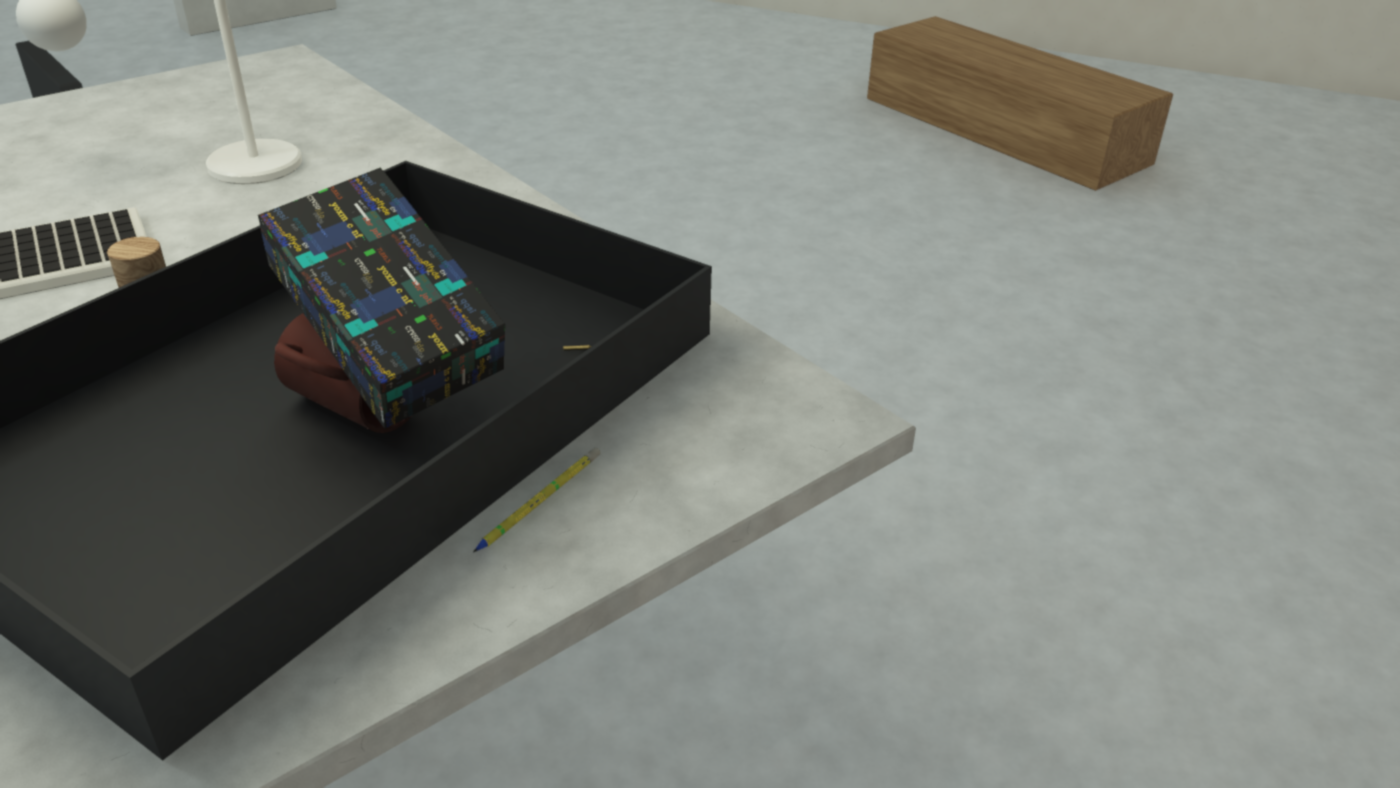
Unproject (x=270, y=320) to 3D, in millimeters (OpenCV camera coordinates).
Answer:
(-415, -71, 1099)

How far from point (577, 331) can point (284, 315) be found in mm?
287

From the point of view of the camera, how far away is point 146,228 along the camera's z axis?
1255 mm

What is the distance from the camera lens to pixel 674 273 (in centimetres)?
108.4

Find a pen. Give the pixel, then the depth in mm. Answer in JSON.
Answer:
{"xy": [537, 499], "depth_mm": 886}

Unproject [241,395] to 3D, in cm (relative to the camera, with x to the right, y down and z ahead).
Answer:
(-40.2, 0.1, 99.7)

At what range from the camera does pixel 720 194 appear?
285.3 cm

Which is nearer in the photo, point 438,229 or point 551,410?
point 551,410

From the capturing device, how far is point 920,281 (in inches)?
98.95

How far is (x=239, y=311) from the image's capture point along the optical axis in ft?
3.647

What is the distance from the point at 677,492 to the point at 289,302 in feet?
1.567

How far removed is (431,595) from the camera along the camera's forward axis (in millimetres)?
809

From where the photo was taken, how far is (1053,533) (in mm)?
1844

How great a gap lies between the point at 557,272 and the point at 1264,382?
1.626 metres

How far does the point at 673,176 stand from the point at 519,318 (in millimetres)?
1889

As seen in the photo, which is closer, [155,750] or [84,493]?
[155,750]

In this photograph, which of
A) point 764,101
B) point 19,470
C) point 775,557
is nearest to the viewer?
point 19,470

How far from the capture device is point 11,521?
2.816ft
